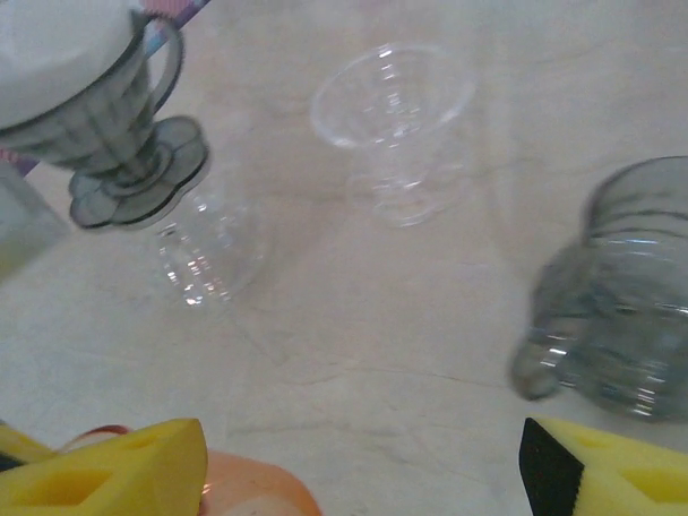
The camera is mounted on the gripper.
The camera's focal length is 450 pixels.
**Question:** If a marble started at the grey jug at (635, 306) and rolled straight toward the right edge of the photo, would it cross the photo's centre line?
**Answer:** No.

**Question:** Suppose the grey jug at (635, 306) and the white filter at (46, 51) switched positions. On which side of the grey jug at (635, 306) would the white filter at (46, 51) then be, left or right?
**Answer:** Right.

